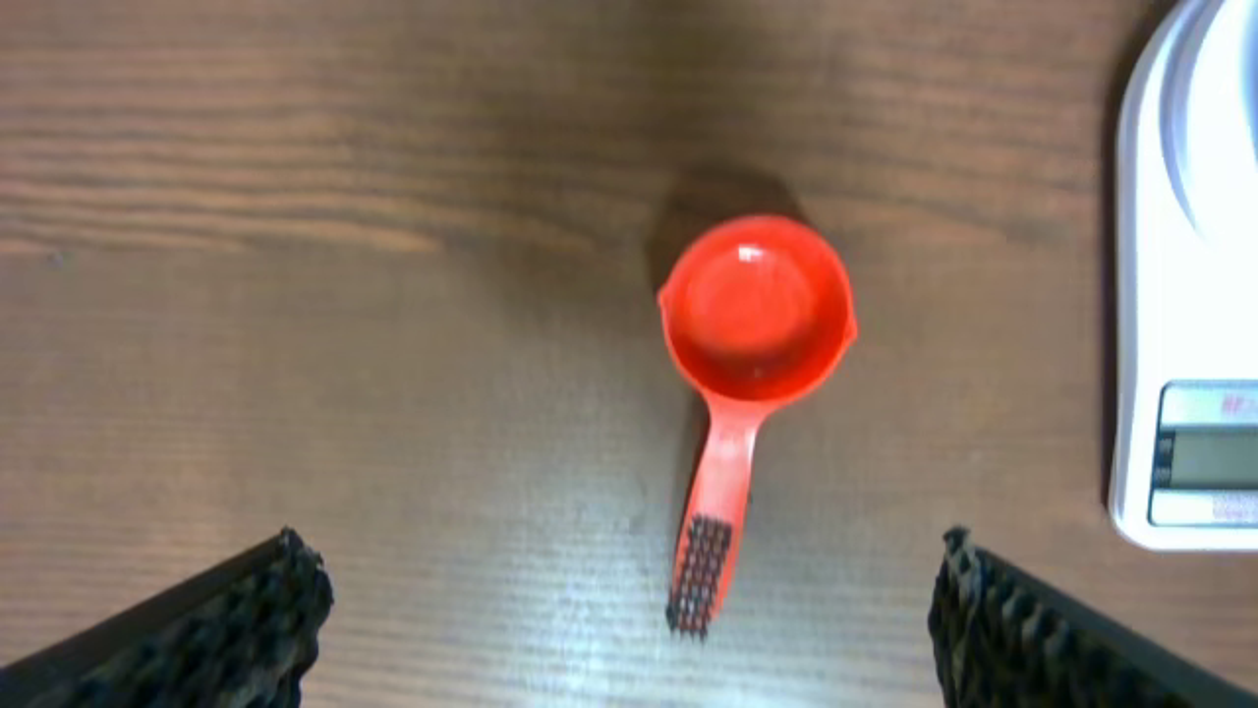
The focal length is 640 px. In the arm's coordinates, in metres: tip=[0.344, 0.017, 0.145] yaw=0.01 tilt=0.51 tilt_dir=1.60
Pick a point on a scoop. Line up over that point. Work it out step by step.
Scoop: pixel (757, 315)
Where the gripper would land: (633, 462)
Offset right in the image: about 0.046 m
Offset up in the image: about 0.056 m
Image right, in the arm's axes = (cos(yaw), sin(yaw)) = (cos(0.01), sin(0.01)) = (1.000, 0.010)
Image up, in the arm's axes = (-sin(yaw), cos(yaw)) = (-0.010, 1.000)
Move = offset right * image right + offset up * image up = 0.046 * (1.000, 0.010) + 0.056 * (-0.010, 1.000) = (0.045, 0.056) m
New position = tip + move = (0.344, 0.017) + (0.045, 0.056) = (0.389, 0.073) m
Distance to move = sqrt(0.045^2 + 0.056^2) = 0.072 m
Lined up already (within 0.02 m)? 0.072 >= 0.02, so no
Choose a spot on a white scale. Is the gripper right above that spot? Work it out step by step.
White scale: pixel (1186, 449)
Where the gripper would land: (633, 462)
Offset right in the image: about 0.196 m
Offset up in the image: about 0.008 m
Image right, in the arm's axes = (cos(yaw), sin(yaw)) = (cos(0.01), sin(0.01)) = (1.000, 0.010)
Image up, in the arm's axes = (-sin(yaw), cos(yaw)) = (-0.010, 1.000)
Move = offset right * image right + offset up * image up = 0.196 * (1.000, 0.010) + 0.008 * (-0.010, 1.000) = (0.196, 0.010) m
New position = tip + move = (0.344, 0.017) + (0.196, 0.010) = (0.540, 0.027) m
Distance to move = sqrt(0.196^2 + 0.010^2) = 0.196 m
Lined up (within 0.02 m)? 0.196 >= 0.02, so no
